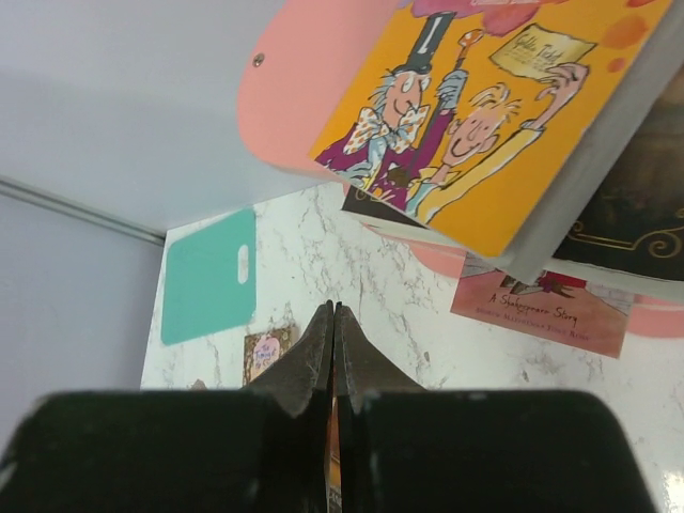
Input: Let me know the depth of the spot at pixel (368, 328). Give it in cm.
Output: around 64.3 cm
Input: How much farther from the viewer is the spot at pixel (232, 231) than the spot at pixel (328, 86) in cm?
Output: around 61.0 cm
Input: How much more distant from the viewpoint is the spot at pixel (208, 373) than the spot at pixel (516, 43) in cm?
Output: around 67.5 cm
Input: Which of these is closer to the viewer: the spot at pixel (174, 196) or the spot at pixel (305, 364)?
Output: the spot at pixel (305, 364)
